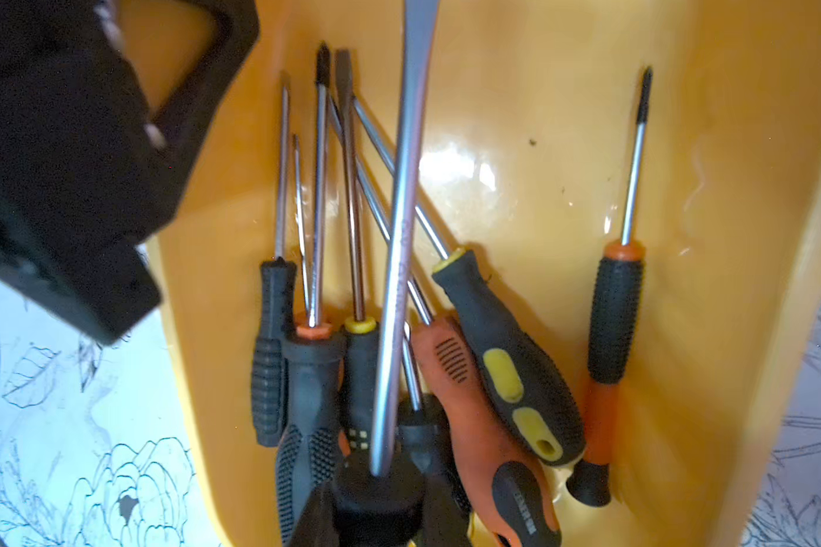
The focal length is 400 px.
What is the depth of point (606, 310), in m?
0.138
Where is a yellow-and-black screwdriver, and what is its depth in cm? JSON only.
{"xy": [528, 390], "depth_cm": 14.0}
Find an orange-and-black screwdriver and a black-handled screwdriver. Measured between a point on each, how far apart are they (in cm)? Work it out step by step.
Orange-and-black screwdriver: pixel (618, 285), depth ≈ 13.4 cm
Black-handled screwdriver: pixel (277, 270), depth ≈ 15.8 cm
Gap in the image plane ≈ 12.1 cm
Depth gap = 15.8 − 13.4 = 2.4 cm
Straight-line distance = √(gap in the image plane² + depth gap²) = √(12.1² + 2.4²) = 12.3 cm
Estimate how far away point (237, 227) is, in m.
0.150
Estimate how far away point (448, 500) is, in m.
0.086
